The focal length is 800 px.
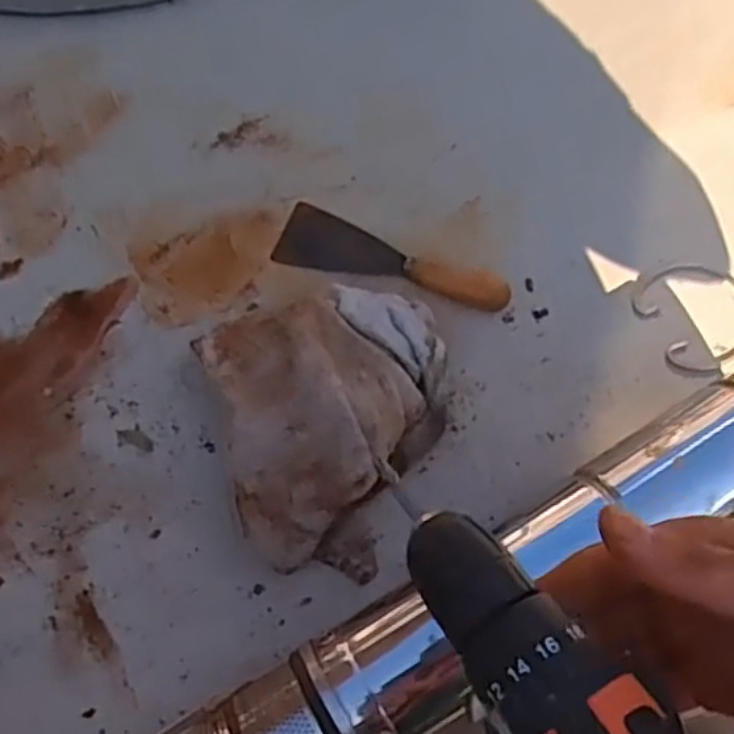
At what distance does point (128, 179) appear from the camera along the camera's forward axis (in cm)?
68.8

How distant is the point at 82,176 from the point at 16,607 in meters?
0.357

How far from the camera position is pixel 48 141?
711 millimetres

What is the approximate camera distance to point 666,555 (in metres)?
0.254

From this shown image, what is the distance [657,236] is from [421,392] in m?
0.236

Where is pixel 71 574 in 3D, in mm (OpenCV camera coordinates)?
(-209, 147, 568)

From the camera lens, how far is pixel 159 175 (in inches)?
27.15

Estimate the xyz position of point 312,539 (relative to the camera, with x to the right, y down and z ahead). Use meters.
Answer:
(-0.037, 0.116, 0.536)

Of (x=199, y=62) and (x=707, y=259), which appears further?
(x=199, y=62)

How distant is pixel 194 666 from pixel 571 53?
58.9 centimetres

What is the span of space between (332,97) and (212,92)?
108 millimetres

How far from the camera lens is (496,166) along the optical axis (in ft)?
2.243

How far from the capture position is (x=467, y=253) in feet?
2.140

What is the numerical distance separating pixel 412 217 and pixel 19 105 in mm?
376

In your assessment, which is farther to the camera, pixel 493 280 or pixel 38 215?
pixel 38 215

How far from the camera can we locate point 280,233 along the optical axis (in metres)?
0.668

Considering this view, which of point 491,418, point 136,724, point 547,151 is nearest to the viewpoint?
point 136,724

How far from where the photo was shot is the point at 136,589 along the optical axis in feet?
1.849

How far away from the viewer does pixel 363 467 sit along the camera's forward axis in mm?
536

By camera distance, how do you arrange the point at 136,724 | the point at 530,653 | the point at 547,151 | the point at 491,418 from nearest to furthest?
the point at 530,653 → the point at 136,724 → the point at 491,418 → the point at 547,151

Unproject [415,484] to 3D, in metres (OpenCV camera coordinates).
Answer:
(0.035, 0.086, 0.583)

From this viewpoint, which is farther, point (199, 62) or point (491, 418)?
point (199, 62)

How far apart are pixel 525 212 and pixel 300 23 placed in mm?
287
